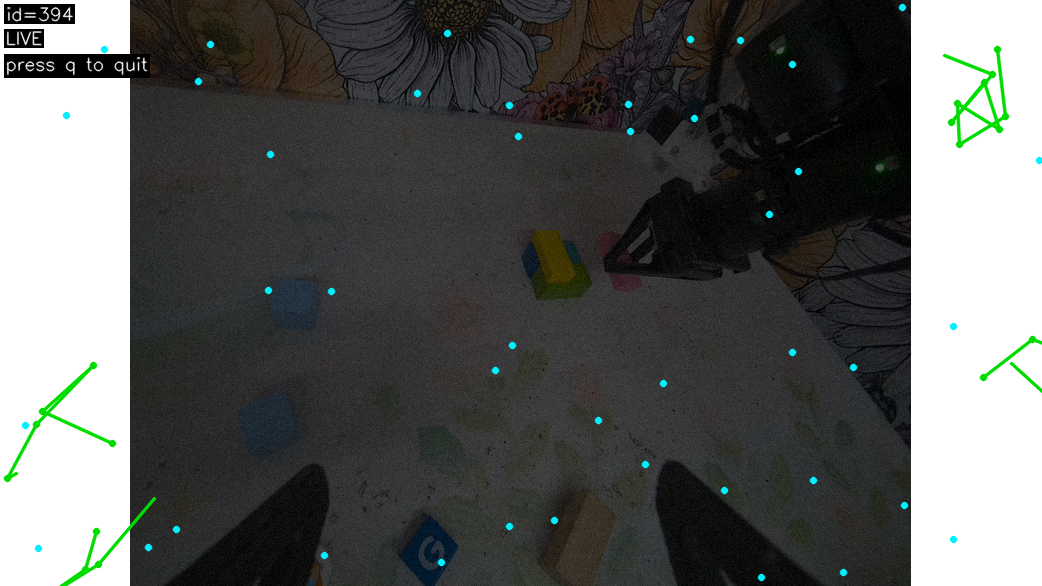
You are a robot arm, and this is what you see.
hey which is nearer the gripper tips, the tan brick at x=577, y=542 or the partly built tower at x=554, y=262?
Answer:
tan brick
